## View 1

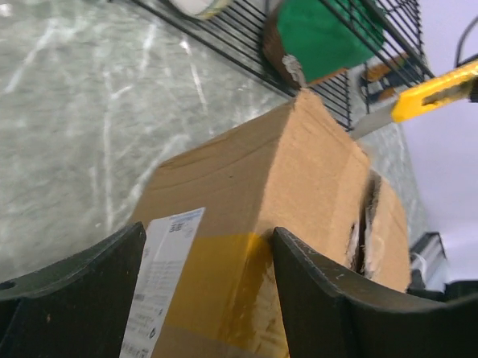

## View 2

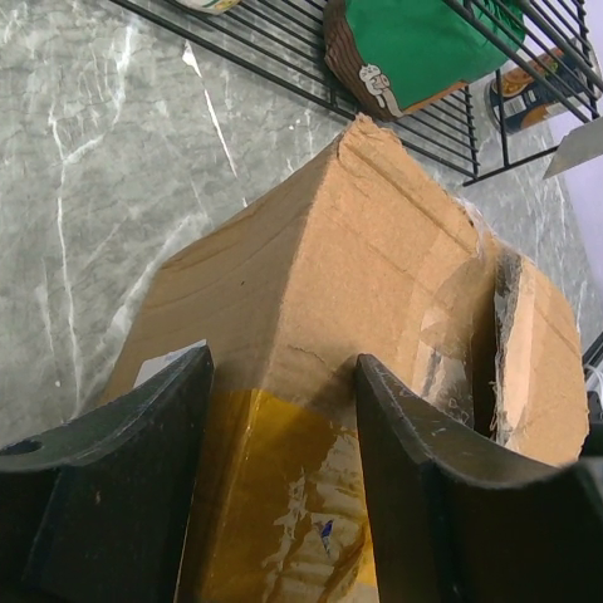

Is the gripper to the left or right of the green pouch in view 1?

Left

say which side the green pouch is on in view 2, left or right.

Right

